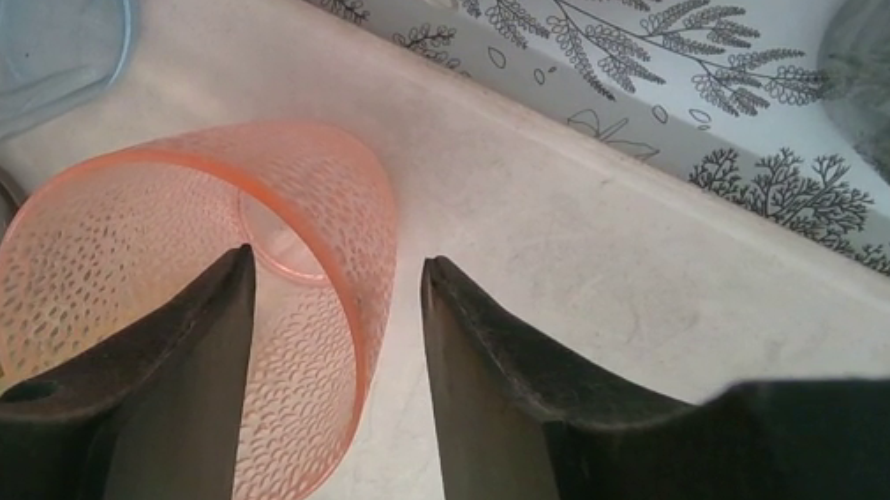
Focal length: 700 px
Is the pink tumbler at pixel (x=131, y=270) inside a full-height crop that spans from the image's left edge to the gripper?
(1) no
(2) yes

2

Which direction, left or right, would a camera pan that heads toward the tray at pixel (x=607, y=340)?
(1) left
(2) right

2

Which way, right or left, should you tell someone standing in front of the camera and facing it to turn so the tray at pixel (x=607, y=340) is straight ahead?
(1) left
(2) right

1

